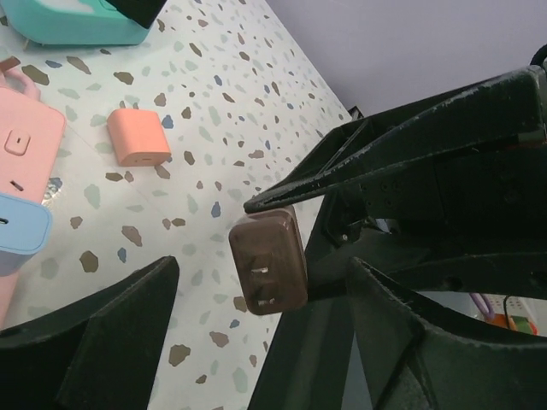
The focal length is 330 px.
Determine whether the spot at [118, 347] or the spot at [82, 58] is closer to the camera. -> spot at [118, 347]
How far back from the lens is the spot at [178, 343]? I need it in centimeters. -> 26.2
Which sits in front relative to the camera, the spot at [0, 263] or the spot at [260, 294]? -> spot at [260, 294]
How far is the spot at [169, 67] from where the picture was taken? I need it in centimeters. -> 37.2
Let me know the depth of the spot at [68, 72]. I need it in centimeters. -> 28.1
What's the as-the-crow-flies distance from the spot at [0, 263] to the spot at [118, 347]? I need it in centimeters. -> 12.1
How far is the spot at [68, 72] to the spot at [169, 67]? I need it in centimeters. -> 11.4
